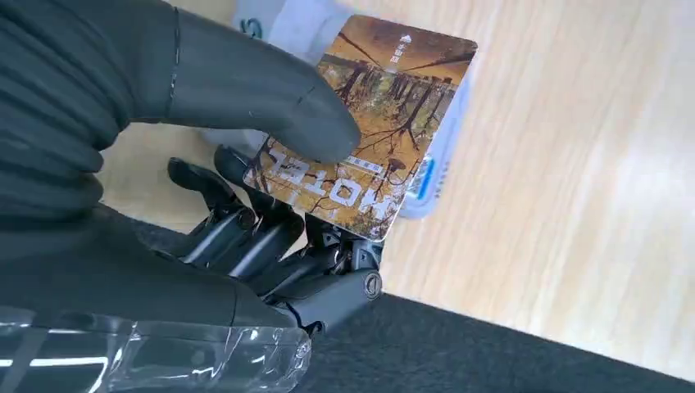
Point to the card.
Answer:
(379, 123)

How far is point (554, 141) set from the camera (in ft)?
0.800

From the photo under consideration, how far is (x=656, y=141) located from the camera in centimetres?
27.1

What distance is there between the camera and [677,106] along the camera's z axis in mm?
274

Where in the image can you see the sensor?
(422, 176)

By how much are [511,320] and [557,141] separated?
0.422ft

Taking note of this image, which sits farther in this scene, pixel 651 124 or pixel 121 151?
pixel 651 124

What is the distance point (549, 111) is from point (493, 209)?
0.259ft

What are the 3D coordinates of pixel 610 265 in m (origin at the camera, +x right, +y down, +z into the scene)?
(0.200, 0.051, 0.266)

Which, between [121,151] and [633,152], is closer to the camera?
[121,151]

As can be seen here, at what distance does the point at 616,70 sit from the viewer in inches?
10.03

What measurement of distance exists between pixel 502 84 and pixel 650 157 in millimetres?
146

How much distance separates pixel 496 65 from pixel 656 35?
14.4 cm

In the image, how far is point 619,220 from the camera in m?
0.266

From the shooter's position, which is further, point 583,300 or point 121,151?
point 583,300

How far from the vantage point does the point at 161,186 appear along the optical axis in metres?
0.178

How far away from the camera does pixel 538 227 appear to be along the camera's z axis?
245 mm

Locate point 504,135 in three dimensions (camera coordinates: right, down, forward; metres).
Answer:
(0.103, -0.042, 0.232)

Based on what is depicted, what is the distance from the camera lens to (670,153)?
10.86 inches
